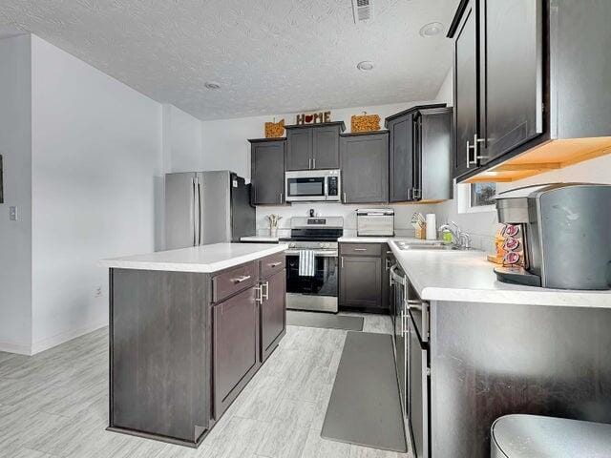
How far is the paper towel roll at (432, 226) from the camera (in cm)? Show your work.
Opposite edges: (431, 213), (431, 240)
Actual size ≈ 31.3 cm
Size in the image = 240 - 213 = 27 px
Focal length ≈ 310 px
Distance from the camera = focal length * actual size / size in the image = 310 * 31.3 / 27 = 359.4 cm
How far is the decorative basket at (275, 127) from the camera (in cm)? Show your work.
Opposite edges: (264, 129), (284, 129)
Actual size ≈ 30.2 cm
Size in the image = 284 - 264 = 20 px
Distance from the camera = focal length * actual size / size in the image = 310 * 30.2 / 20 = 468.1 cm
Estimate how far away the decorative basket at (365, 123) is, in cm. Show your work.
Opposite edges: (350, 123), (381, 120)
Actual size ≈ 41.1 cm
Size in the image = sqrt((381 - 350)^2 + (123 - 120)^2) = 31 px
Distance from the camera = focal length * actual size / size in the image = 310 * 41.1 / 31 = 411.0 cm
